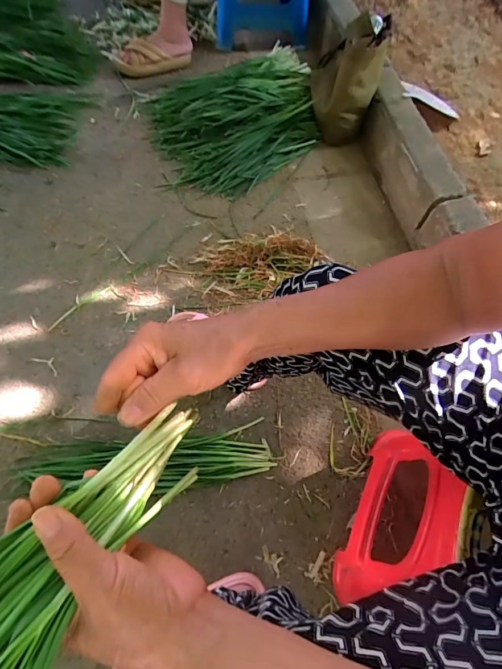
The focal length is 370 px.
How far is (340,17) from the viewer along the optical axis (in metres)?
1.417

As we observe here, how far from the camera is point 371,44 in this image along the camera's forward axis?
1.048 meters

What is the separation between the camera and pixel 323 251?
34.51 inches

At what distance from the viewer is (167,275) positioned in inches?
34.61

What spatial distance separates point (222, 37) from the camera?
1.393 m

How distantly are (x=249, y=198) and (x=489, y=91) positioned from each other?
3.347ft

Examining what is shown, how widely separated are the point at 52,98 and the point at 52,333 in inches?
33.28

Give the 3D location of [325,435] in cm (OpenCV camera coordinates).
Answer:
(14.6, 19.8, 73.3)

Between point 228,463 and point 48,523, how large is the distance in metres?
0.489

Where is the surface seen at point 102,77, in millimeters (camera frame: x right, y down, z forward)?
(-497, -863, 1252)

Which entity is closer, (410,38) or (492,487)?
(492,487)

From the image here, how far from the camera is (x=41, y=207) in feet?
3.192

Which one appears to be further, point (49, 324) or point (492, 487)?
point (49, 324)

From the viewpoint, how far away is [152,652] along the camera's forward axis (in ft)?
0.659

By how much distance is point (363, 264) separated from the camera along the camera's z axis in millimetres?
915

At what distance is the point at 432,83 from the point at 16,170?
1.401 meters

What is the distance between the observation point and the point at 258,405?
0.749 m

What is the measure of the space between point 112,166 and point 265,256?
0.547m

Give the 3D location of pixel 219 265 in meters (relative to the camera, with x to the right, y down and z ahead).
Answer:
(-0.073, -0.163, 0.881)

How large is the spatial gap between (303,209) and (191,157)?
0.352 m

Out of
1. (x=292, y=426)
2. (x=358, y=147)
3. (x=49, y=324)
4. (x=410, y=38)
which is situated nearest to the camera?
(x=292, y=426)

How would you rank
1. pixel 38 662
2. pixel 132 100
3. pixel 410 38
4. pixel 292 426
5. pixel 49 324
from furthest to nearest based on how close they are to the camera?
pixel 410 38
pixel 132 100
pixel 49 324
pixel 292 426
pixel 38 662

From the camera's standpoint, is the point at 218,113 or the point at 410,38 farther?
the point at 410,38
